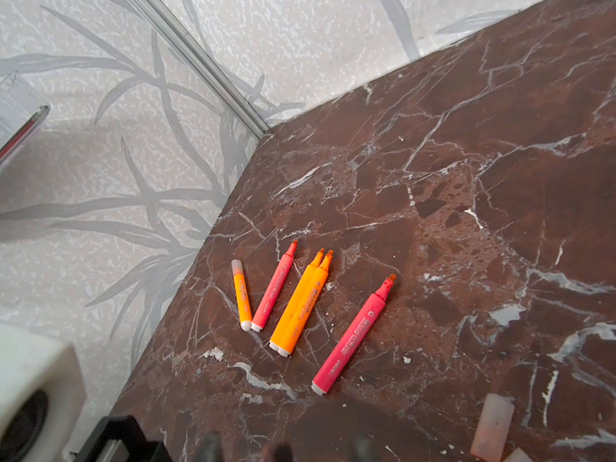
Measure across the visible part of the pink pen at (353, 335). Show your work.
Physical size ~ 12.2 cm
Opposite edges: (316, 392), (394, 274)
Size in the image = sqrt((394 - 316)**2 + (392 - 274)**2) = 141 px
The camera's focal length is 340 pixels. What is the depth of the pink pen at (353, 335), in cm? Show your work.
Depth = focal length * physical size / size in the image = 340 * 12.2 / 141 = 29.4 cm
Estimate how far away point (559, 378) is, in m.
0.205
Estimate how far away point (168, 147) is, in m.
0.707
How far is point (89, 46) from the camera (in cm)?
61.7
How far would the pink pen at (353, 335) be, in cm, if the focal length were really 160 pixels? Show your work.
Depth = focal length * physical size / size in the image = 160 * 12.2 / 141 = 13.8 cm
